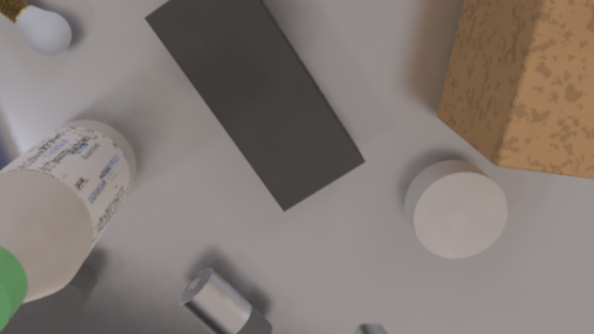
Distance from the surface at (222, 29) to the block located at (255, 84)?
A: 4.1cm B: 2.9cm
B
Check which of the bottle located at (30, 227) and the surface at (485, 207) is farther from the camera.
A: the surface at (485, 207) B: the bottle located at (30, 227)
A
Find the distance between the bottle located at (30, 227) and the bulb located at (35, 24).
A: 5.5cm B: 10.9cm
B
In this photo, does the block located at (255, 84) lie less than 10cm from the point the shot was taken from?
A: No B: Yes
A
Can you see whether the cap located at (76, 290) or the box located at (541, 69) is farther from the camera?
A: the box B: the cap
B
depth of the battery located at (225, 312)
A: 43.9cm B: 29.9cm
B
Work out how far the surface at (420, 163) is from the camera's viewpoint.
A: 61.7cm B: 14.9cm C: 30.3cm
C
